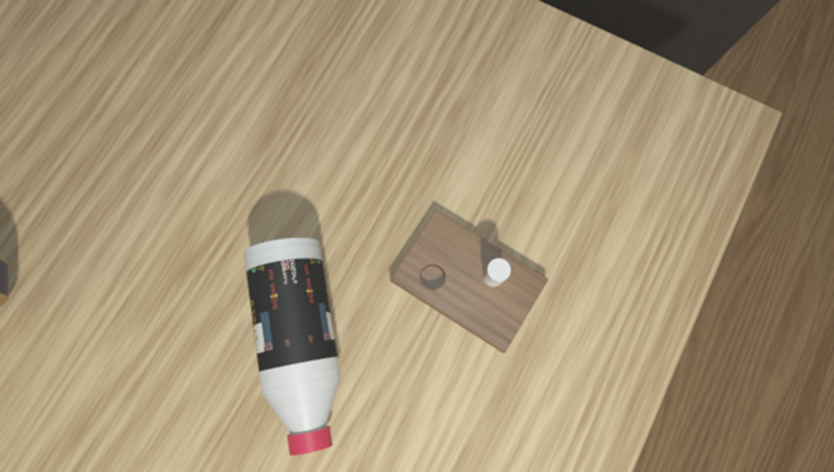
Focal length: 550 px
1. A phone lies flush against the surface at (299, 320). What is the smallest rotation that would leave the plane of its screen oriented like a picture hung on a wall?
69°
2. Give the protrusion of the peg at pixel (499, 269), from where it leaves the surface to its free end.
1.2 in
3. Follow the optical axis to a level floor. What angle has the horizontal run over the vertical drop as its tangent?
13°
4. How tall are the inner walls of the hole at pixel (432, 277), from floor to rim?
0.4 in
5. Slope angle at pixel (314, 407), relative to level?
39°
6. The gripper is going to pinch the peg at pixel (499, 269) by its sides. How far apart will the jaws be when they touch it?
0.6 in
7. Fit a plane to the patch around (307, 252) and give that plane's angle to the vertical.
40°
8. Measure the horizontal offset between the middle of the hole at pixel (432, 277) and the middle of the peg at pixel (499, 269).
1.8 in
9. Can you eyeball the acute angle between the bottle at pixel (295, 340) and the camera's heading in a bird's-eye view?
12°
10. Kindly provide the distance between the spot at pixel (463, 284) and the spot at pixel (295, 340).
5.2 in
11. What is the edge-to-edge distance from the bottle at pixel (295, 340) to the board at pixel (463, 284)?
1.9 in
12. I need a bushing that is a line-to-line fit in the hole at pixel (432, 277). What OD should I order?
0.8 in
